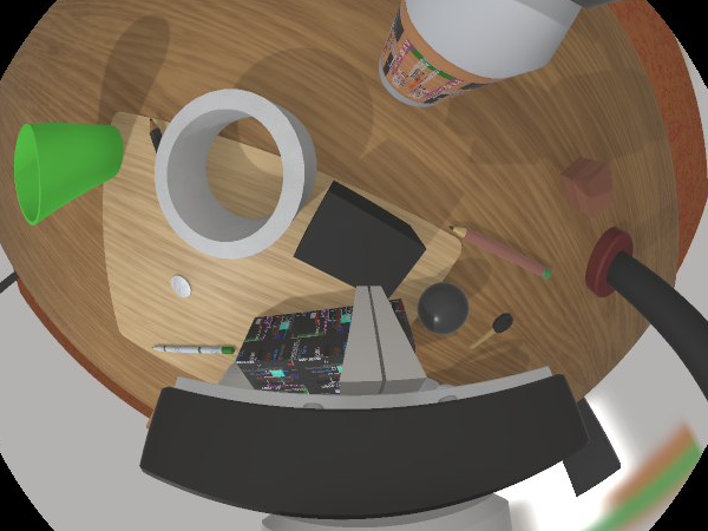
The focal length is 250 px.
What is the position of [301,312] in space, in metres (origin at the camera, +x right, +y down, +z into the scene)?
(-0.047, 0.041, 0.214)

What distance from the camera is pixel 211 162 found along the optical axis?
0.15m

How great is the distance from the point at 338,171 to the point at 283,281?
9.9cm

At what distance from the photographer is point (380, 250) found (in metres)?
0.14

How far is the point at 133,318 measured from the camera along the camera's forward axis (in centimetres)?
22.3

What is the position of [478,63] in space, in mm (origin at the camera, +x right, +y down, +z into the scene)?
(39, -63, 52)

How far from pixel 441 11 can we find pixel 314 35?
0.12 metres

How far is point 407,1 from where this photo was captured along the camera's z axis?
0.155 feet

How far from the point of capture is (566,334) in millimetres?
251

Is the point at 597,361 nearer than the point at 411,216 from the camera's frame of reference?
No

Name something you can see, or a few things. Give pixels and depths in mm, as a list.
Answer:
- coin (181, 286): 199 mm
- bottle (472, 44): 44 mm
- pen (500, 250): 180 mm
- block (359, 242): 137 mm
- ball (443, 308): 169 mm
- box (302, 349): 171 mm

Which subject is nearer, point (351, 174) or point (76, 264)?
point (351, 174)

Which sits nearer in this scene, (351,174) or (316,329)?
(351,174)

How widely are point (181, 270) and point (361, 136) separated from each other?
0.20 m

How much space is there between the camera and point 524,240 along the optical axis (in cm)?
18.6

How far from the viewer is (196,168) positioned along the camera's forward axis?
14.1cm

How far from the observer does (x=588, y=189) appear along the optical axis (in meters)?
0.13

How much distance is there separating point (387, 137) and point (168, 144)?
14.0 centimetres
